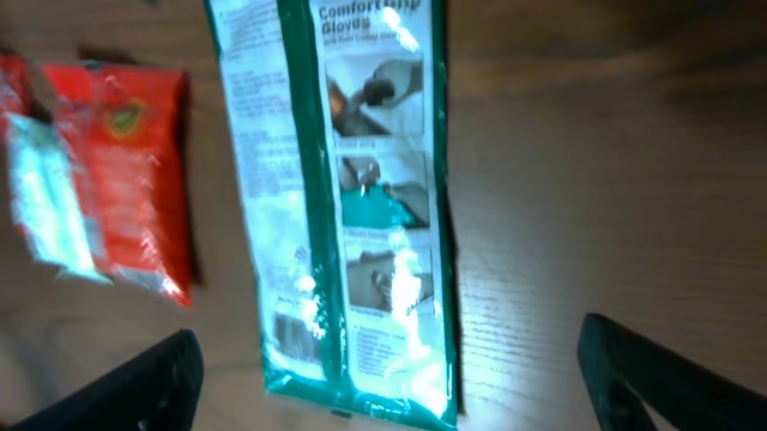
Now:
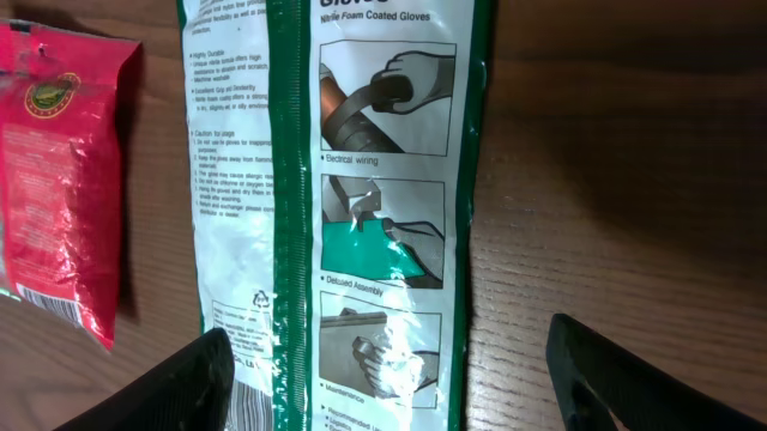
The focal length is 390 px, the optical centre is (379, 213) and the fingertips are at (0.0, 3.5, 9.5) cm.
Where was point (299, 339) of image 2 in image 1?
[332, 279]
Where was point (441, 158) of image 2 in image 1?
[420, 136]
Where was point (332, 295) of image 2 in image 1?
[353, 243]
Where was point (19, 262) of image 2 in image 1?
[115, 248]
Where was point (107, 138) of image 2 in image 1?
[170, 146]
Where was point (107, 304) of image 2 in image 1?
[183, 273]
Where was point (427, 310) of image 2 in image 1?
[420, 245]
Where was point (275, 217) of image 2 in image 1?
[304, 191]
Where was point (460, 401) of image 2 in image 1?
[452, 309]
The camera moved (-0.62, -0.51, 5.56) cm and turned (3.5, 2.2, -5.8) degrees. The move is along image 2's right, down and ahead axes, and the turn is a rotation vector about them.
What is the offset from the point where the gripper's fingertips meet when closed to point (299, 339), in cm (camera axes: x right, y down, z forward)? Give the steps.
In image 1: (332, 279)
Lens distortion: small
Corrected for the turn = (332, 279) rotated by (-3.5, -2.2, 5.8) degrees = (308, 298)
Disparity in y = 298 − 339 = -41 px
Pixels from centre = 298 − 213 = 85 px
Depth = (focal length × move down − pixels from centre × move ahead) ÷ disparity = (390 × (-0.51) − 85 × 5.56) ÷ (-41) = (-198.9 − 472.6) ÷ (-41) = -671.5 ÷ (-41) = 16.4 cm
Right of the camera = (x − centre x) × depth ÷ focal length = (299 − 379) × 16.4 ÷ 390 = -3.4 cm
Down from the camera = (y − centre y) × depth ÷ focal length = (339 − 213) × 16.4 ÷ 390 = 5.3 cm
From the fingertips = (right, down, depth) − fingertips = (-3.4, 5.3, 16.4) − (0.0, 3.5, 9.5) = (-3.4, 1.8, 6.9) cm
Would the fingertips close on that exact spot? no
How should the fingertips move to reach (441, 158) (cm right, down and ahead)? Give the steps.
In image 1: (420, 136)
Lens distortion: small
Corrected for the turn = (420, 136) rotated by (-3.5, -2.2, 5.8) degrees = (411, 164)
Disparity in x = 411 − 441 = -30 px
Pixels from centre = 411 − 379 = 32 px
Depth = (focal length × move right − pixels from centre × move ahead) ÷ disparity = (390 × (-0.62) − 32 × 5.56) ÷ (-30) = (-241.8 − 177.92) ÷ (-30) = -419.72 ÷ (-30) = 14.0 cm
Right of the camera = (x − centre x) × depth ÷ focal length = (441 − 379) × 14.0 ÷ 390 = 2.2 cm
Down from the camera = (y − centre y) × depth ÷ focal length = (158 − 213) × 14.0 ÷ 390 = -2.0 cm
From the fingertips = (right, down, depth) − fingertips = (2.2, -2.0, 14.0) − (0.0, 3.5, 9.5) = (2.2, -5.5, 4.5) cm
Would the fingertips close on that exact spot? no
